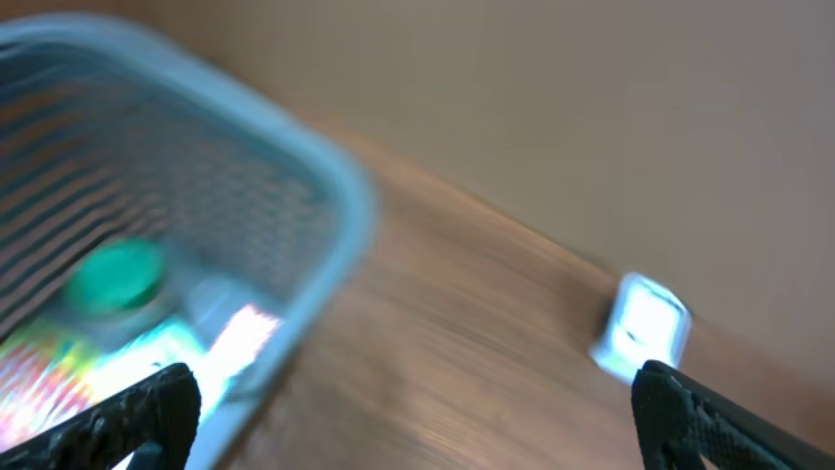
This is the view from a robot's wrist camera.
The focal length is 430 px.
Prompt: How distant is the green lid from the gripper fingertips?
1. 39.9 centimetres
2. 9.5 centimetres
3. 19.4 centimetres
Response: 1

